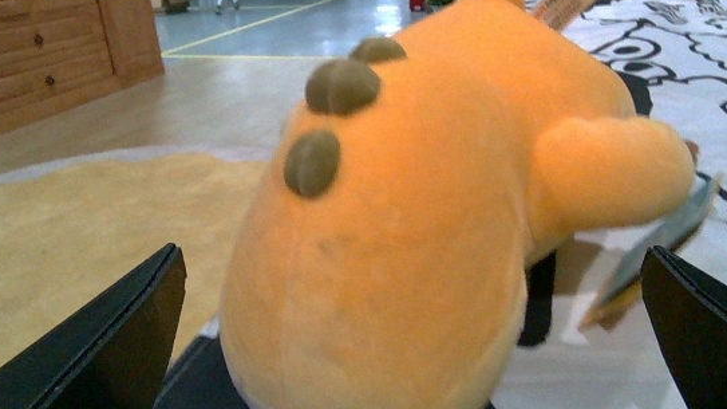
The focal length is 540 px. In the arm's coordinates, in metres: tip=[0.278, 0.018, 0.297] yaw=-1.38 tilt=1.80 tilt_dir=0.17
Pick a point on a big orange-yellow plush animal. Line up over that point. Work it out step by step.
Big orange-yellow plush animal: pixel (406, 181)
Spot straight below the gripper: below the picture
Offset right in the picture ≈ 0.002 m
Offset up in the picture ≈ 0.047 m
Picture right, in the arm's axes = (cos(yaw), sin(yaw)) = (cos(-1.38), sin(-1.38)) = (0.190, -0.982)
Picture up, in the arm's axes = (-sin(yaw), cos(yaw)) = (0.982, 0.190)
Move = offset right × picture right + offset up × picture up = 0.002 × (0.190, -0.982) + 0.047 × (0.982, 0.190) = (0.047, 0.007) m
New position = tip + move = (0.278, 0.018) + (0.047, 0.007) = (0.325, 0.025) m
Length of the move = √(0.047² + 0.007²) = 0.048 m
Lined up before the move (within 0.02 m)? 0.048 ≥ 0.02, so no
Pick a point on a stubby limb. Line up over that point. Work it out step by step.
Stubby limb: pixel (607, 170)
Spot straight below the gripper: below the picture
Offset right in the picture ≈ 0.073 m
Offset up in the picture ≈ 0.084 m
Picture right, in the arm's axes = (cos(yaw), sin(yaw)) = (cos(-1.38), sin(-1.38)) = (0.190, -0.982)
Picture up, in the arm's axes = (-sin(yaw), cos(yaw)) = (0.982, 0.190)
Move = offset right × picture right + offset up × picture up = 0.073 × (0.190, -0.982) + 0.084 × (0.982, 0.190) = (0.096, -0.056) m
New position = tip + move = (0.278, 0.018) + (0.096, -0.056) = (0.374, -0.038) m
Length of the move = √(0.096² + (-0.056)²) = 0.111 m
Lined up before the move (within 0.02 m)? 0.111 ≥ 0.02, so no
